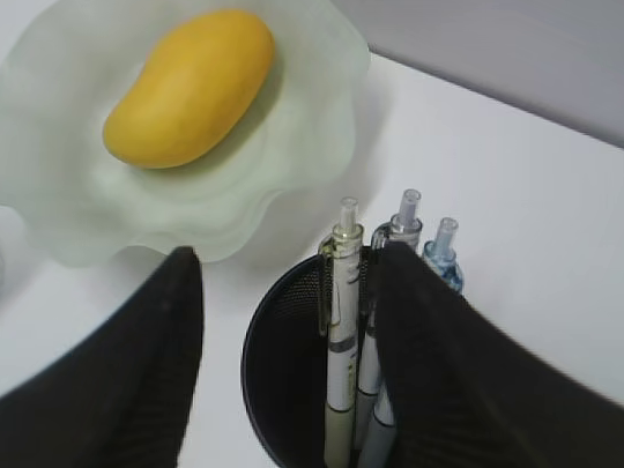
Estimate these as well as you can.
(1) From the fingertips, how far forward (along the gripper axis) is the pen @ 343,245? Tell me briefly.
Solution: Something like 0.056 m.
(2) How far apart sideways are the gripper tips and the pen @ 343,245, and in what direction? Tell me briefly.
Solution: 0.018 m to the right.
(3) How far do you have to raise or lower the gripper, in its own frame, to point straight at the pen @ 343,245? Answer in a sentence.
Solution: The gripper should go 0.024 m down.
